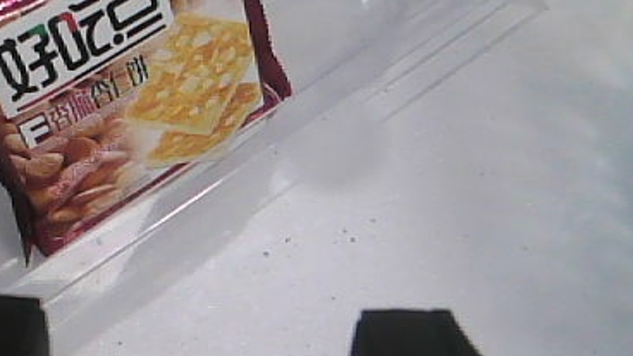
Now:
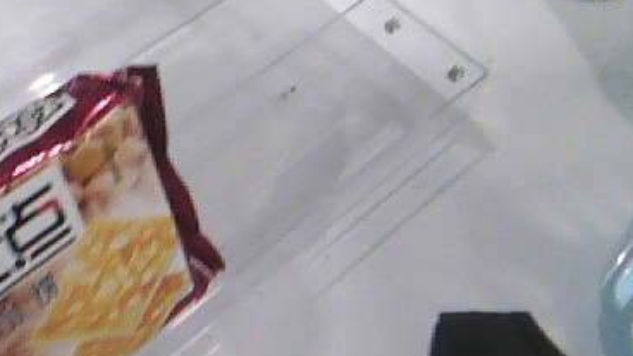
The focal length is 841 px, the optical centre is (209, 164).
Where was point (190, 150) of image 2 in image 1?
hidden
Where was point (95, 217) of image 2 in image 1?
[183, 9]
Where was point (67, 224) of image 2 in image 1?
[159, 10]
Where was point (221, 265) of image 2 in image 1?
[288, 91]
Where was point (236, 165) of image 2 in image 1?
[302, 17]
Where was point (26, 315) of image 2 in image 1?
[121, 90]
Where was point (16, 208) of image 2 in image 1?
out of view
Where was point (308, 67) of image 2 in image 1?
out of view
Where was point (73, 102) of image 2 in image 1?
out of view
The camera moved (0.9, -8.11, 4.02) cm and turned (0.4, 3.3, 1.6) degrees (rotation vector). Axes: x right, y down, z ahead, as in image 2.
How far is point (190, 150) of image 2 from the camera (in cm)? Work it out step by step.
In image 1: hidden, so can't triangulate
Depth by eye: about 44.1 cm
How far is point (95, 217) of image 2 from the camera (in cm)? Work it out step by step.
In image 1: (183, 9)
Lens distortion: small
Without the rotation = (183, 9) rotated by (-0.4, -3.3, -1.6) degrees = (130, 16)
Shift in y = 16 - 217 = -201 px
Pixels from centre = 16 - 164 = -148 px
Depth = (focal length * move down - pixels from centre * move ahead) / shift = (841 * (-8.11) - (-148) * 4.02) / (-201) = (-6820.51 - (-594.96)) / (-201) = -6225.55 / (-201) = 31.0 cm
